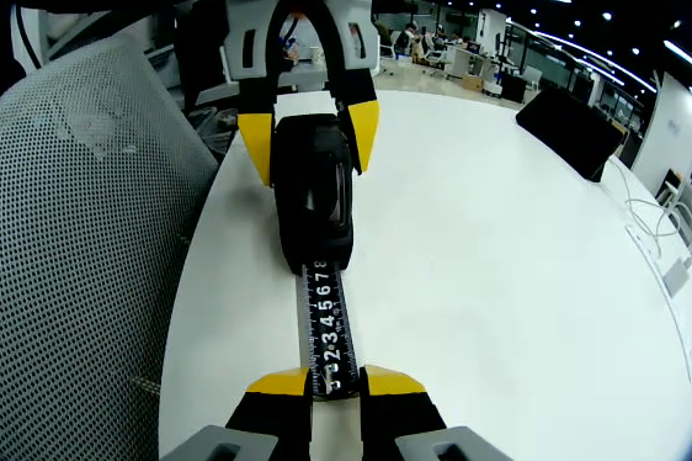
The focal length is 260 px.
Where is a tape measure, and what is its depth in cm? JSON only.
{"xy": [331, 350], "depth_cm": 12.7}
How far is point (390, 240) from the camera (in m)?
0.189
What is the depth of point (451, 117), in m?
0.378
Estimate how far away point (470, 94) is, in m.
3.085
